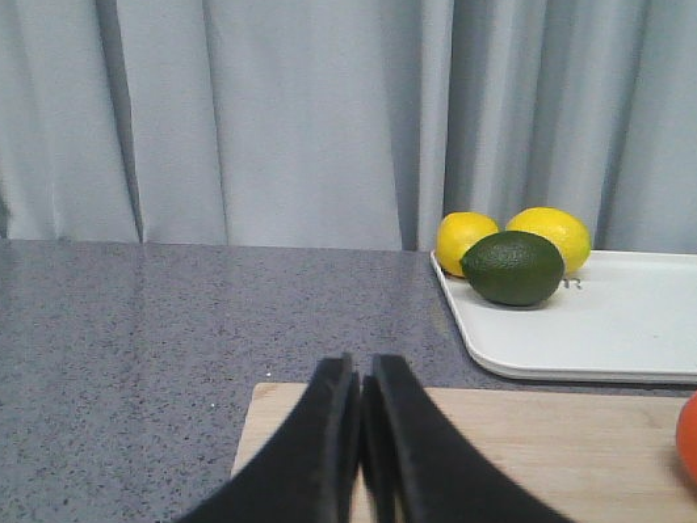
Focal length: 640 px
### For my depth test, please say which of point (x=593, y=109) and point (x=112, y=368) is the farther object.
Point (x=593, y=109), by depth.

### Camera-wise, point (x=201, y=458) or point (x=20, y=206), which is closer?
The closer one is point (x=201, y=458).

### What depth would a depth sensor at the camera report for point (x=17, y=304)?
0.531m, roughly.

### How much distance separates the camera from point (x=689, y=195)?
About 0.706m.

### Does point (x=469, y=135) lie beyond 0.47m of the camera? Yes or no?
Yes

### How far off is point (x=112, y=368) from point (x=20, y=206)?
Just about 0.322m.

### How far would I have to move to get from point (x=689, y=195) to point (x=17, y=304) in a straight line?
Looks like 0.676m.

